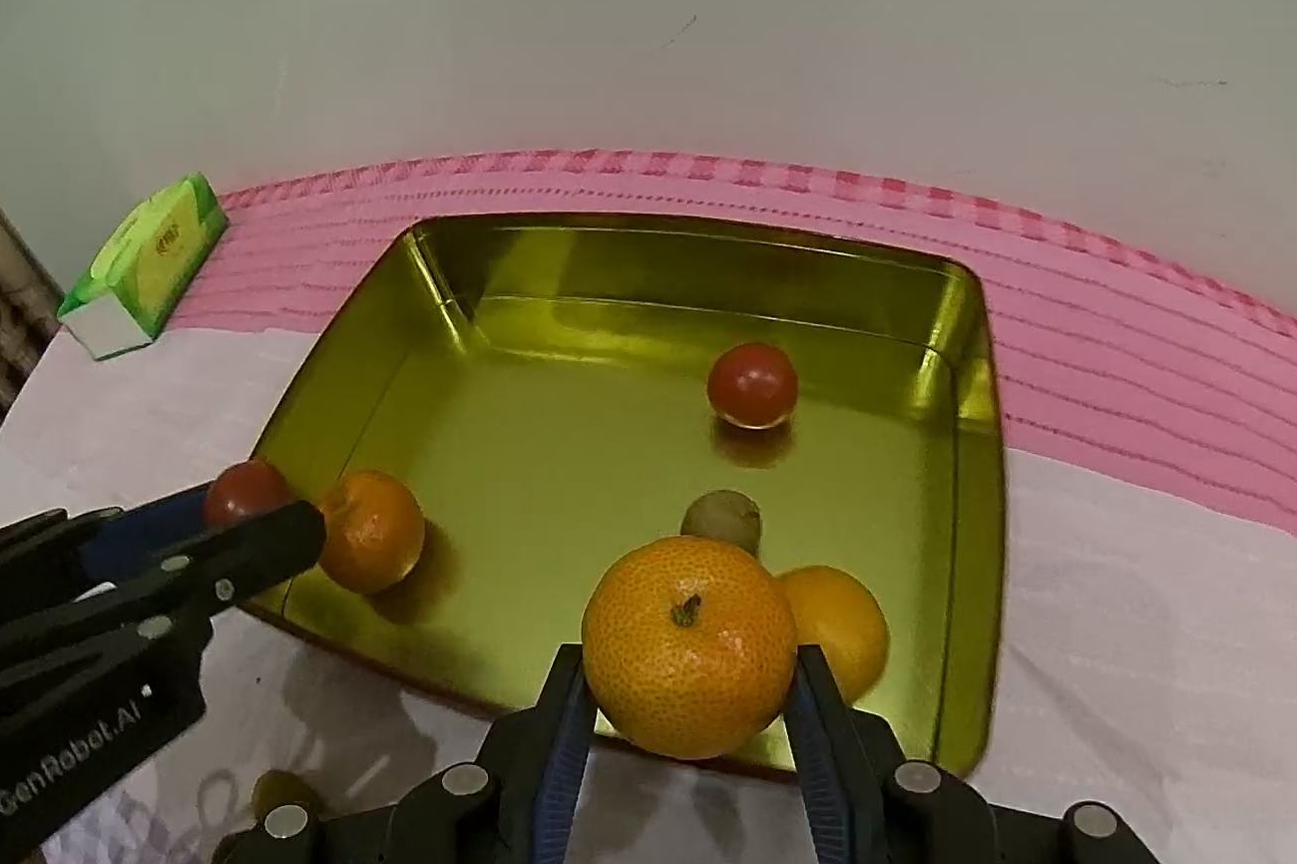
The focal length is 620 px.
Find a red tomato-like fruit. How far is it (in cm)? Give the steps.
Position in the image: (750, 378)
Edges: (707, 386), (797, 386)
Size in the image = 797 - 707 = 90 px
True size: about 3.0 cm
Distance from the camera = focal length * true size / size in the image = 620 * 3.0 / 90 = 20.7 cm
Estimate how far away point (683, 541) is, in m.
0.114
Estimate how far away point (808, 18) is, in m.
0.222
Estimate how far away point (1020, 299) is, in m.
0.244
